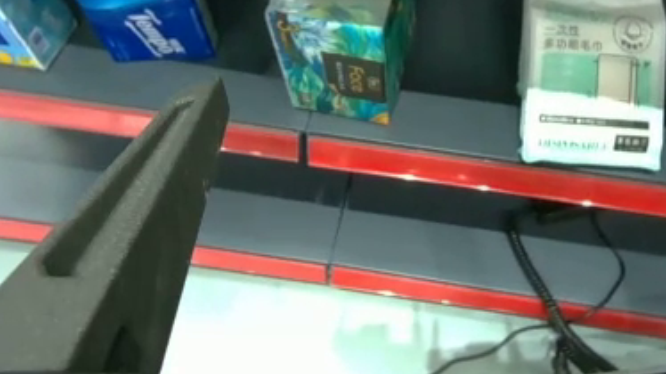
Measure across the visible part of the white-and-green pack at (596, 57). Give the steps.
Actual size ≈ 17.9 cm
Edges: (520, 54), (664, 61)
Size in the image = √((664 − 520)² + (61 − 54)²) = 144 px
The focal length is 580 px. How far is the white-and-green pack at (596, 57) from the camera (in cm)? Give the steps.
Depth = focal length × actual size / size in the image = 580 × 17.9 / 144 = 72.1 cm
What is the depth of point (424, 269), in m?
1.06
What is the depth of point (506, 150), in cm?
75.9
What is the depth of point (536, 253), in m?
1.08
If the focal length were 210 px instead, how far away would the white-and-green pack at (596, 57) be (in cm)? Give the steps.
Depth = focal length × actual size / size in the image = 210 × 17.9 / 144 = 26.1 cm
